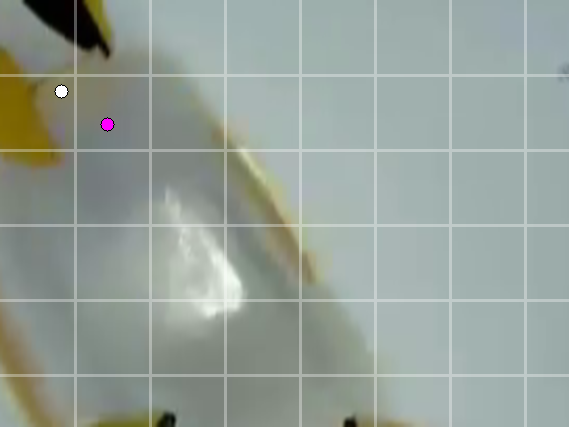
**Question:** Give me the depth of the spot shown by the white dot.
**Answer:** Depth: 22.6 cm.

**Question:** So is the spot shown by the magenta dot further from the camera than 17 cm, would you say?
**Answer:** Yes.

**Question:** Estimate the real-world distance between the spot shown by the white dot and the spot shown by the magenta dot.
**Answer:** Roughly 4.0 cm.

